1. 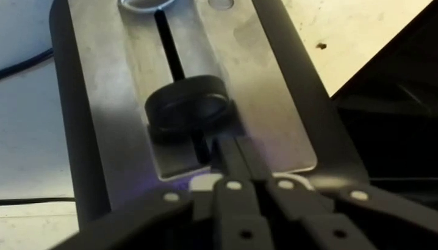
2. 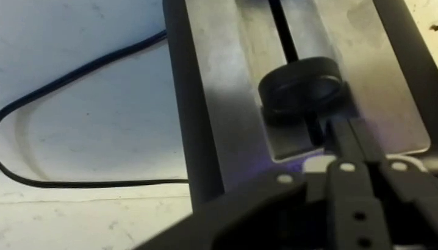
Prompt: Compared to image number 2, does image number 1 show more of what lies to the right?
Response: yes

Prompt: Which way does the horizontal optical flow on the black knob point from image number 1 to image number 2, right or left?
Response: right

